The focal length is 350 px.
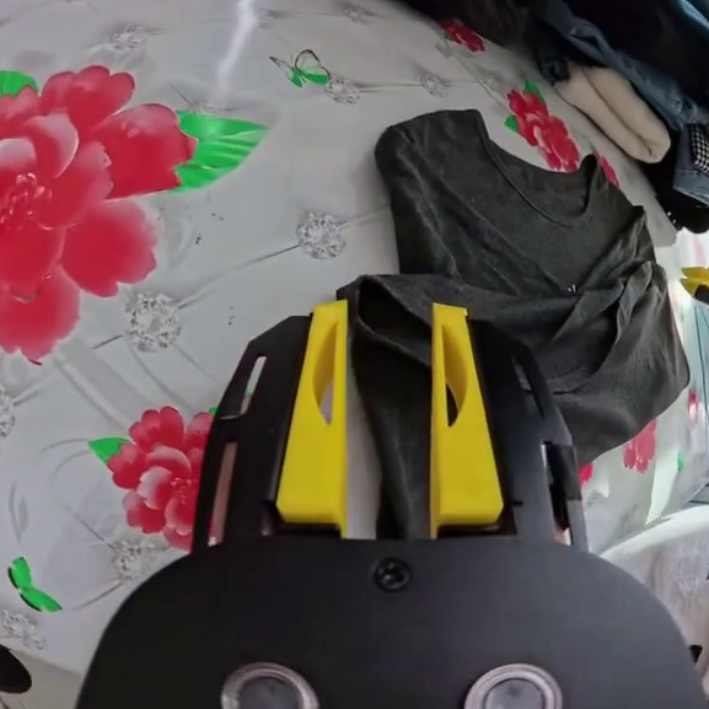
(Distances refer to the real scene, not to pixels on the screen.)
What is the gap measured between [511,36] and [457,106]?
0.25m

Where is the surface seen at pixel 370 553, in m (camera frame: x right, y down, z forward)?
(0.002, 0.034, 0.054)

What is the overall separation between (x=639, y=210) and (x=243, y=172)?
604 mm

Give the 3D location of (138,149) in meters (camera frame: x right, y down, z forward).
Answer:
(-0.152, -0.131, 0.184)

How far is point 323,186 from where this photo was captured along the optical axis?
235 millimetres

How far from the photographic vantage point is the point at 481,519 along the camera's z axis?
0.206ft

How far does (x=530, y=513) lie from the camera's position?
0.198ft

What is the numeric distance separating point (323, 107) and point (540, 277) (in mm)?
258

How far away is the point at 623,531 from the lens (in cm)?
32.1

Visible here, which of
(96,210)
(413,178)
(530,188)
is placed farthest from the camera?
(530,188)

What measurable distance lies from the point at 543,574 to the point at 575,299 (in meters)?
0.35

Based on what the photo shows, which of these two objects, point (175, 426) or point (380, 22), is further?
point (380, 22)

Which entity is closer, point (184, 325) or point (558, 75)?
point (184, 325)

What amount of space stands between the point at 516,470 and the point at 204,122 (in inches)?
10.79

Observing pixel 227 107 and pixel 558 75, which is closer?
pixel 227 107

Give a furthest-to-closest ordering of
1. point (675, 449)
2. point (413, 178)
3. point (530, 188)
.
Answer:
point (675, 449), point (530, 188), point (413, 178)

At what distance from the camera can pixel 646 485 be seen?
35.4 centimetres

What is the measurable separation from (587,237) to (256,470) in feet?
1.50

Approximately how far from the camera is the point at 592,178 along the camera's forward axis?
1.256ft

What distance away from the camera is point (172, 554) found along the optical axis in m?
0.17

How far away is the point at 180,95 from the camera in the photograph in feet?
0.64

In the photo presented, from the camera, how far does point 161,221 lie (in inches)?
7.50

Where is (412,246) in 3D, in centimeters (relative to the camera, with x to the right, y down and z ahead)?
(4.1, -7.7, 23.7)
